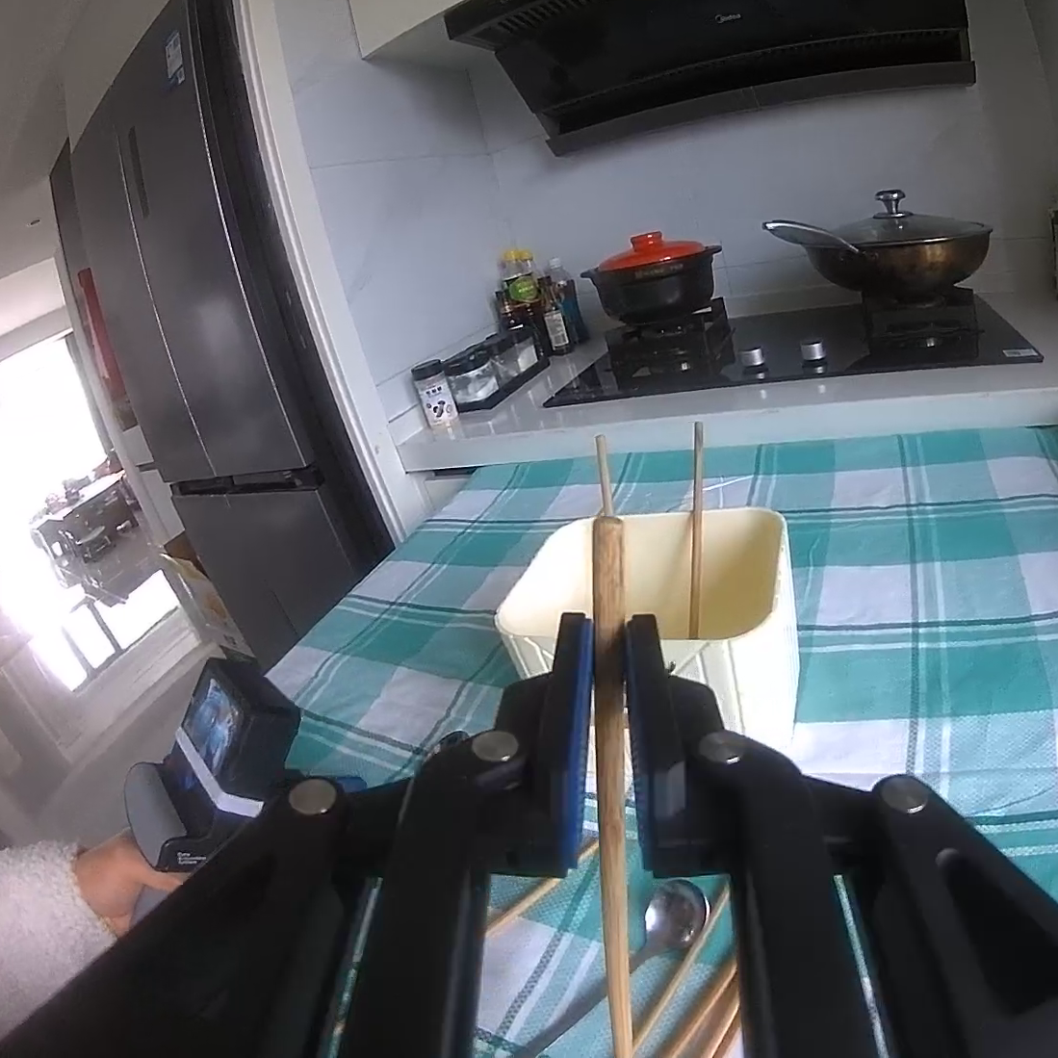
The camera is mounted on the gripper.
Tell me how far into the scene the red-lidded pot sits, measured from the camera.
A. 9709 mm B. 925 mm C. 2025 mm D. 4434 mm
B. 925 mm
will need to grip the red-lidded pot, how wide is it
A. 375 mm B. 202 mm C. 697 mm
B. 202 mm
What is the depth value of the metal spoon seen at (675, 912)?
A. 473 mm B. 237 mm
B. 237 mm
